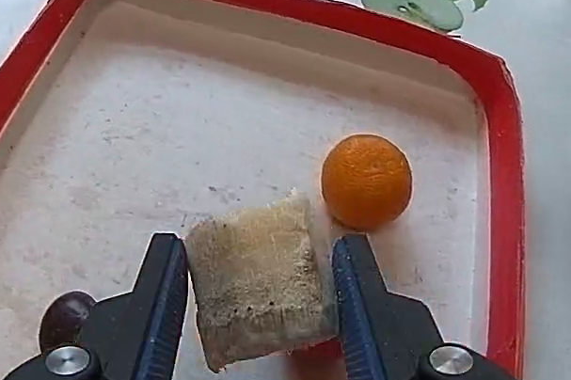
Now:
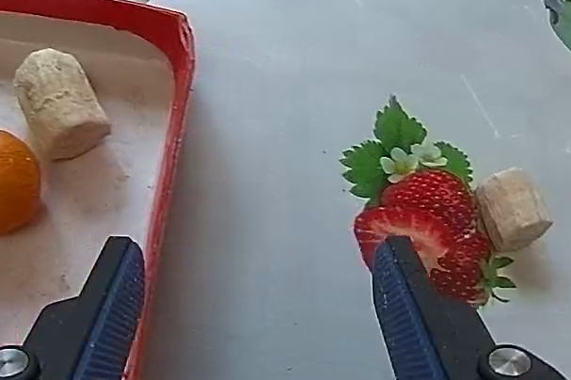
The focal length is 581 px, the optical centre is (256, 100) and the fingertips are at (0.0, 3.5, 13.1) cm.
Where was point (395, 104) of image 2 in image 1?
out of view
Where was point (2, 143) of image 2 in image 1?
[389, 147]
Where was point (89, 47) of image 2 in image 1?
[401, 73]
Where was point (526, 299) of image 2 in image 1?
out of view
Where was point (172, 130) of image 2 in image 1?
[502, 156]
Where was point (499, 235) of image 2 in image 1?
out of view
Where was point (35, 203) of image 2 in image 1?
[404, 205]
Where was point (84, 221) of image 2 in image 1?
[428, 225]
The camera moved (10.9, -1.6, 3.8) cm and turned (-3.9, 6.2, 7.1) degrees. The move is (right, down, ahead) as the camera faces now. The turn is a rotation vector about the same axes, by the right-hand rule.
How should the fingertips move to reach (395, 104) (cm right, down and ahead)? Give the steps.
Same point in image 1: out of view, so can't triangulate
Depth ≈ 25.1 cm
Right of the camera = (x − centre x) × depth ÷ focal length = (395 − 256) × 25.1 ÷ 581 = 6.0 cm
Down from the camera = (y − centre y) × depth ÷ focal length = (104 − 100) × 25.1 ÷ 581 = 0.2 cm
From the fingertips = (right, down, depth) − fingertips = (6.0, 0.2, 25.1) − (0.0, 3.5, 13.1) = (6.0, -3.3, 12.0) cm
Between the fingers? no
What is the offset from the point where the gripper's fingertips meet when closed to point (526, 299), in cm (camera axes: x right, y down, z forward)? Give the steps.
Same point in image 1: out of view, so can't triangulate
Depth ≈ 20.1 cm
Right of the camera ≈ 10.6 cm
Down from the camera ≈ 7.8 cm
From the fingertips = (right, down, depth) − fingertips = (10.6, 7.8, 20.1) − (0.0, 3.5, 13.1) = (10.6, 4.3, 7.0) cm
Between the fingers? no
